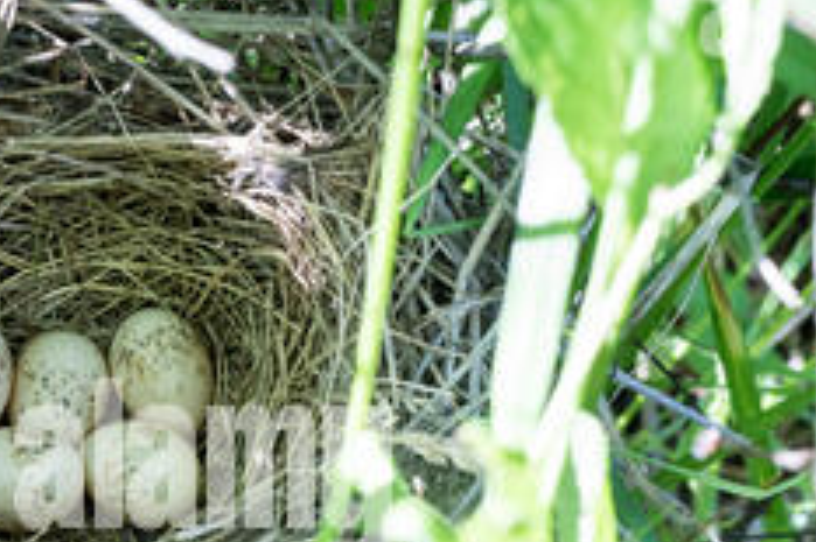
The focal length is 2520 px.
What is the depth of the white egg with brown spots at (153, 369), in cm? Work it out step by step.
Edges: (158, 307), (158, 416)
Actual size ≈ 1.9 cm
Size in the image = 416 − 307 = 109 px
Distance from the camera = focal length × actual size / size in the image = 2520 × 1.9 / 109 = 43.9 cm
